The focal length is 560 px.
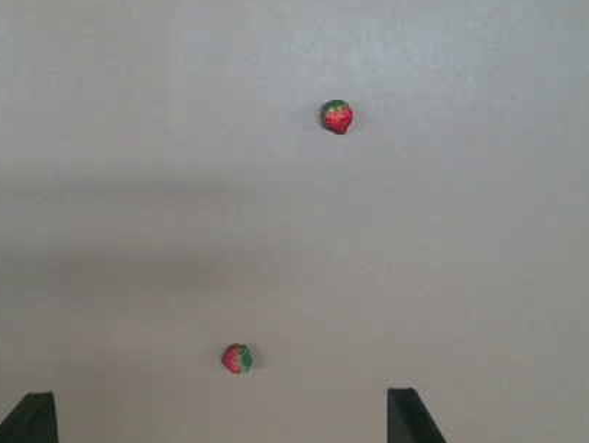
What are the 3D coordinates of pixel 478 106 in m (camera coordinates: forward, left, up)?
(0.621, -0.201, 0.127)

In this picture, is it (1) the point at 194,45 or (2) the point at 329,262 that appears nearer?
(1) the point at 194,45

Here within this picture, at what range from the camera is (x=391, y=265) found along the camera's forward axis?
657mm

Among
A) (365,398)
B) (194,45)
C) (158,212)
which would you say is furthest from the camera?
(365,398)

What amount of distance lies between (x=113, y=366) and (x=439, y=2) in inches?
22.02

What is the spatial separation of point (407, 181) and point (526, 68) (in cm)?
17.5

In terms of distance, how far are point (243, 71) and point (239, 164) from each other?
0.334ft

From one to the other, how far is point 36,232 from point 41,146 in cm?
10.0

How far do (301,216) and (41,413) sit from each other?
1.648ft

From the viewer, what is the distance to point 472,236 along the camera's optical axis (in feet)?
2.140

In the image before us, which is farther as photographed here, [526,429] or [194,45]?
[526,429]

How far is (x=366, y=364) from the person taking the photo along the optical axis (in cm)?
68.2

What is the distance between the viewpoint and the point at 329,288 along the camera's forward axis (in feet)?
2.165

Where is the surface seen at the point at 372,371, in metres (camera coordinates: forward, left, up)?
(0.684, -0.092, -0.178)

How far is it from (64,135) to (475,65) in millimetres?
460

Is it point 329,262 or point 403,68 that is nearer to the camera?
point 403,68

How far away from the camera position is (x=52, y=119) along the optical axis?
1.988 feet

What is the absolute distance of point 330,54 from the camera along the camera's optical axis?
0.603 m

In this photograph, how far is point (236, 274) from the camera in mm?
652

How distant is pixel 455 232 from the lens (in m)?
0.651

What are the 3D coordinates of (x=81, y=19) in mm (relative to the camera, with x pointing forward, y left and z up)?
(584, 231, 219)

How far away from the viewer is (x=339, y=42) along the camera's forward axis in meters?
0.600

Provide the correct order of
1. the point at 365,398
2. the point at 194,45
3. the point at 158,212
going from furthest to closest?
the point at 365,398, the point at 158,212, the point at 194,45
